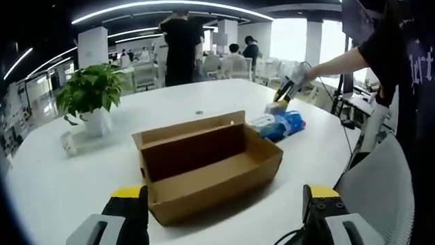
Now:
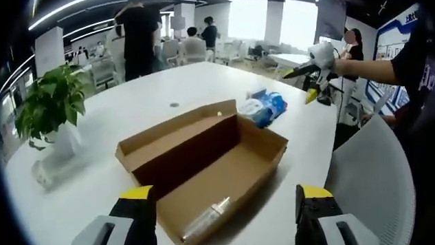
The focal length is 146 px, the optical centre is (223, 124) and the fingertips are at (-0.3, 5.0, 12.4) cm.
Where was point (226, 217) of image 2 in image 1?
[208, 203]
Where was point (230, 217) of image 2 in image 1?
[213, 205]
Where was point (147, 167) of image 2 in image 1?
[154, 150]
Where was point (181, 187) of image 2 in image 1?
[180, 176]
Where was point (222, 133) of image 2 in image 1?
[227, 138]
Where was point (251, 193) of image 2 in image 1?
[235, 190]
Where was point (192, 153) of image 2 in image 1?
[195, 148]
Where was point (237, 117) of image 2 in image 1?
[243, 126]
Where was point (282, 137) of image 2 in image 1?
[278, 148]
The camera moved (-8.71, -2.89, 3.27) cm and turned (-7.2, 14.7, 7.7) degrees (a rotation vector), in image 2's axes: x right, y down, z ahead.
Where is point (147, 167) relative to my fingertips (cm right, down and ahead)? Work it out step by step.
In image 1: (154, 150)
Lens distortion: large, but it mostly cancels out here
With the camera's turn undone = (154, 150) rotated by (7.2, -14.7, -7.7) degrees = (107, 147)
Shift in x = 107 - 147 = -40 px
Pixels from centre = 107 - 223 = -116 px
Depth = (focal length * move right - pixels from centre * move ahead) / shift = (146 * (-8.71) - (-116) * 3.27) / (-40) = (-1271.66 - (-379.32)) / (-40) = -892.34 / (-40) = 22.3 cm
Right of the camera ≈ -13.3 cm
Down from the camera ≈ 7.6 cm
Offset = (right, down, depth) - fingertips = (-13.3, 7.6, 22.3) - (-0.3, 5.0, 12.4) = (-13.0, 2.6, 9.9) cm
Would the fingertips close on that exact spot? no
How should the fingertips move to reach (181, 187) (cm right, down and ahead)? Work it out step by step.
In image 1: (180, 176)
Lens distortion: small
With the camera's turn undone = (180, 176) rotated by (7.2, -14.7, -7.7) degrees = (145, 169)
Shift in x = 145 - 181 = -36 px
Pixels from centre = 145 - 223 = -78 px
Depth = (focal length * move right - pixels from centre * move ahead) / shift = (146 * (-8.71) - (-78) * 3.27) / (-36) = (-1271.66 - (-255.06)) / (-36) = -1016.6 / (-36) = 28.2 cm
Right of the camera ≈ -8.9 cm
Down from the camera ≈ 13.5 cm
Offset = (right, down, depth) - fingertips = (-8.9, 13.5, 28.2) - (-0.3, 5.0, 12.4) = (-8.6, 8.5, 15.8) cm
Would the fingertips close on that exact spot? no
